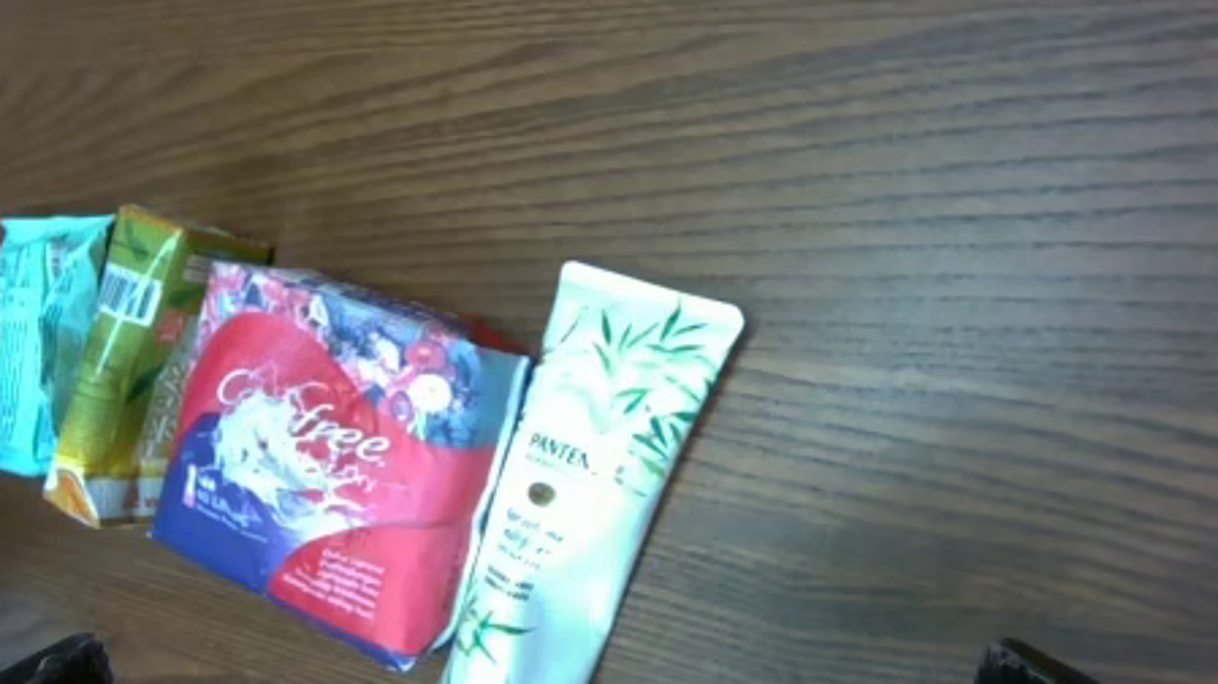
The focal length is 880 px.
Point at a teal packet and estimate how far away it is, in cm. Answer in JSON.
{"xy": [42, 302], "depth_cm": 42.9}
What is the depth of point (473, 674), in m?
0.300
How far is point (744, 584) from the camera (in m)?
0.311
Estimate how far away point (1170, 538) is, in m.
0.262
